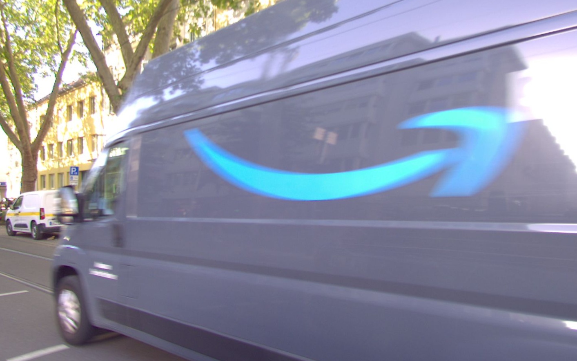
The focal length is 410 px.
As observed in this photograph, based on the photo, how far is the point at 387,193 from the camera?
1.83 m

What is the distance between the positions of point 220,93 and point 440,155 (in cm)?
150

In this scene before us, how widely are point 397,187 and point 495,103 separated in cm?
47

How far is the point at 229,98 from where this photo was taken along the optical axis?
256cm

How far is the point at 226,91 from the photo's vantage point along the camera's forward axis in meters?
2.65

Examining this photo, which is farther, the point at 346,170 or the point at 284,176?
the point at 284,176

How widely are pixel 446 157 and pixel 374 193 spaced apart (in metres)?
0.35

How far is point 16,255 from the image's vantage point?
1048 centimetres

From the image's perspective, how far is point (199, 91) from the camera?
2804 millimetres

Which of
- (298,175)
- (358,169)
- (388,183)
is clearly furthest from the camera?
(298,175)

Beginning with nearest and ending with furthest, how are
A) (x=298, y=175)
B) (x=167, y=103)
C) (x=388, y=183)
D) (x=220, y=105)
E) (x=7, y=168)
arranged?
(x=388, y=183) → (x=298, y=175) → (x=220, y=105) → (x=167, y=103) → (x=7, y=168)

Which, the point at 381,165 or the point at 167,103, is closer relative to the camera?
the point at 381,165

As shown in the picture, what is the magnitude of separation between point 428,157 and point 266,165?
0.90 m

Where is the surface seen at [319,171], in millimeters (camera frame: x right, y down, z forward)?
(153, -42, 2096)

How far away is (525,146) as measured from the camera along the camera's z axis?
1521mm

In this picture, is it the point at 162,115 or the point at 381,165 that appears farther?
the point at 162,115

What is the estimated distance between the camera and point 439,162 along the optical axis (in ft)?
5.58

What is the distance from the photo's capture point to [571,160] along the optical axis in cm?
145

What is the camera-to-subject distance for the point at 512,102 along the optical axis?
1558 millimetres

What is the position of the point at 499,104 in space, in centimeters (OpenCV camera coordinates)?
(76, -27, 159)

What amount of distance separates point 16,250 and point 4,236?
6.54m

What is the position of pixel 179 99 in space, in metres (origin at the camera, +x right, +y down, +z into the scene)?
(-0.80, -0.58, 2.95)

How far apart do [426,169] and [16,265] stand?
9.98m
